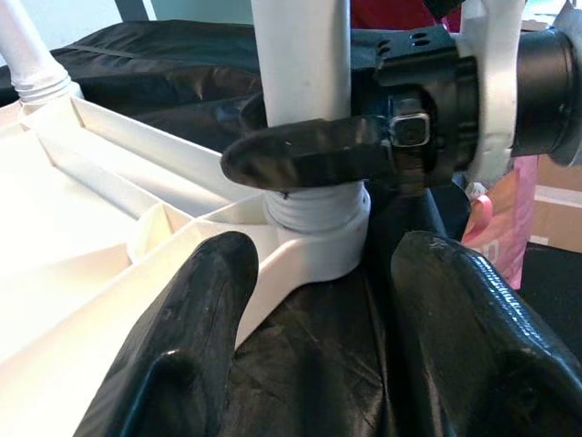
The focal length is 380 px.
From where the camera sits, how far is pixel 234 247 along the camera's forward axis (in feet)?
0.291

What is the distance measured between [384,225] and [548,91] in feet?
0.313

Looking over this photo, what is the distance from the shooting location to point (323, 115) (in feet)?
0.497

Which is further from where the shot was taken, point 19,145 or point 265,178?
point 19,145

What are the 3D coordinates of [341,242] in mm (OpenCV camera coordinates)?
(24, 12, 180)

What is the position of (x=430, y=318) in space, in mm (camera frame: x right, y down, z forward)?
(30, 22, 80)

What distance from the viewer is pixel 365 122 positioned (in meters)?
0.135

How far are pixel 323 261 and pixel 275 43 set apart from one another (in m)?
0.101

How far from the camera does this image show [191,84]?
1.142 ft

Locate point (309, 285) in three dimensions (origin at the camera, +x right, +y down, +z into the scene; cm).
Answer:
(1.0, 3.5, 19.3)

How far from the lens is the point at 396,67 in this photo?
0.128 meters

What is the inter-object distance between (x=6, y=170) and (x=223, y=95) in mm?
180

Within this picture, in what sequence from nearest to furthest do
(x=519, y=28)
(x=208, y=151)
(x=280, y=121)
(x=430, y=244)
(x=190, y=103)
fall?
(x=430, y=244), (x=519, y=28), (x=280, y=121), (x=208, y=151), (x=190, y=103)

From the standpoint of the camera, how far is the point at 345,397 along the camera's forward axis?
0.152m

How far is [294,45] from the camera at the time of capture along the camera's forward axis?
0.137 meters

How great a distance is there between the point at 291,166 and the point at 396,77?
0.161ft

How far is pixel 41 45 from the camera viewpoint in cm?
28.5

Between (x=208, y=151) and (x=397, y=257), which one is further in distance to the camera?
(x=208, y=151)

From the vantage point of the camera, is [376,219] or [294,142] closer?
[294,142]

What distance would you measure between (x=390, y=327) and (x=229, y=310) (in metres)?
0.114

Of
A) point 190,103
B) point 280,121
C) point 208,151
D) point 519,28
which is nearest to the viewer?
point 519,28

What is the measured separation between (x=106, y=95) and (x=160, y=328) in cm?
35.3

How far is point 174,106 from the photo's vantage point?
1.128 feet
